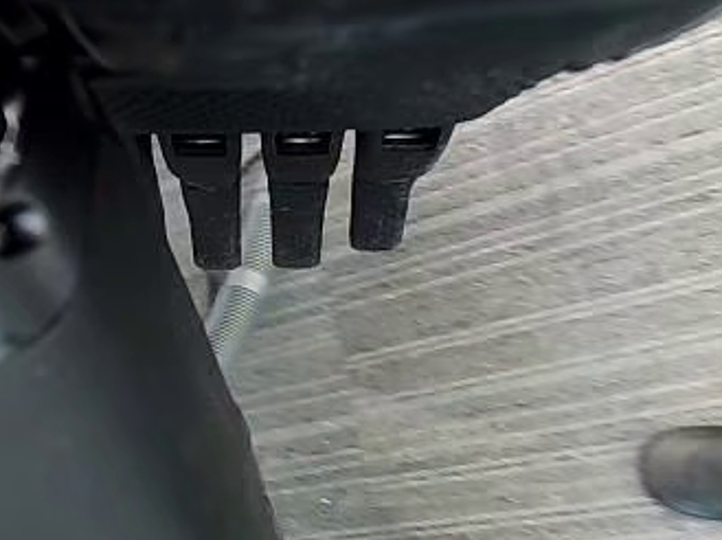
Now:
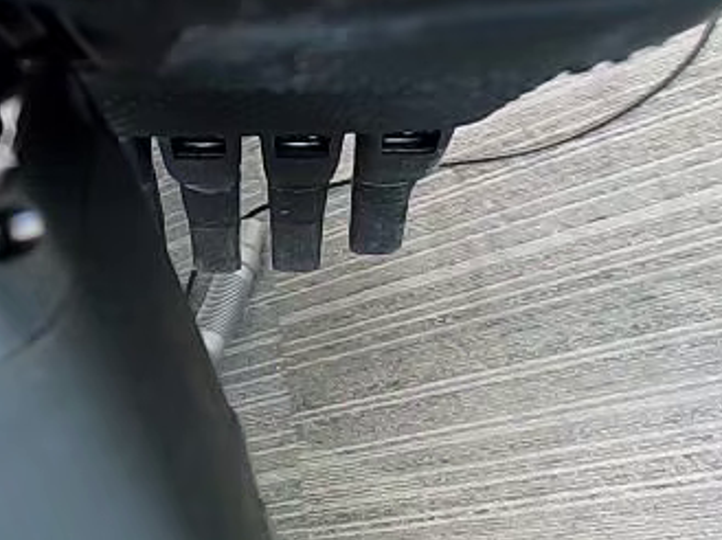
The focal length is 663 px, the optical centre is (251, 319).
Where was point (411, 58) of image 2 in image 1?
on the gripper
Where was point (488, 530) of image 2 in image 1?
[570, 477]
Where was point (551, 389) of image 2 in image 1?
[641, 325]
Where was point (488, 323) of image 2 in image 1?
[566, 254]
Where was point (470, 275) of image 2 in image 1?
[544, 200]
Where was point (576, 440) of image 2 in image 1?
[669, 379]
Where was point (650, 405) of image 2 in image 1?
out of view
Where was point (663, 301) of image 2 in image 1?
out of view
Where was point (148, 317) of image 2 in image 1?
on the gripper
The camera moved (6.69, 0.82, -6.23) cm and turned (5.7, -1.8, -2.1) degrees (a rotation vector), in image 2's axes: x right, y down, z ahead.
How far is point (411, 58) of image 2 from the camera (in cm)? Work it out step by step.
In image 1: it moves with the camera, so can't triangulate
Depth by eye: about 5.9 cm
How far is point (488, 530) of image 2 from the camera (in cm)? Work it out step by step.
In image 1: (570, 477)
Lens distortion: small
Corrected for the turn = (570, 477) rotated by (-5.7, 1.8, 2.1) degrees = (599, 565)
Shift in x = 599 - 488 = 111 px
Pixels from centre = 599 - 251 = 348 px
Depth = (focal length * move right - pixels from centre * move ahead) / shift = (663 * 6.69 - 348 * (-6.23)) / 111 = (4435.47 - (-2168.04)) / 111 = 6603.51 / 111 = 59.5 cm
